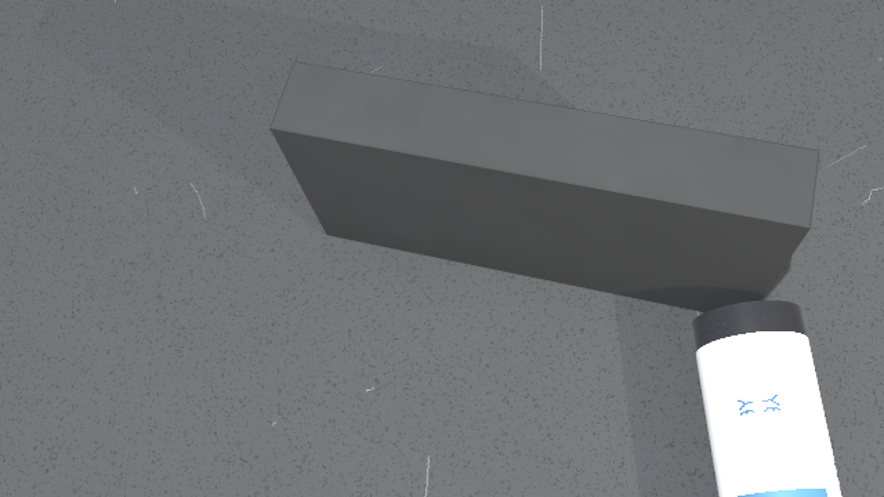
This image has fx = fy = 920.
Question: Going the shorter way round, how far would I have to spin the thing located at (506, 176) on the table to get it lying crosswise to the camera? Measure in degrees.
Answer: 14 degrees.

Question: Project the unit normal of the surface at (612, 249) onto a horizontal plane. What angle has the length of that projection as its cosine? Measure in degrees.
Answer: 0 degrees.

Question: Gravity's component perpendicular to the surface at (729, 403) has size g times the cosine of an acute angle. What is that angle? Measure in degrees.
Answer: 46 degrees.

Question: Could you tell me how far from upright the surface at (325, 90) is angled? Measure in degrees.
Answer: 90 degrees.

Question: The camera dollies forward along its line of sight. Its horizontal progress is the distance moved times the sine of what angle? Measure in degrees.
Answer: 23 degrees.

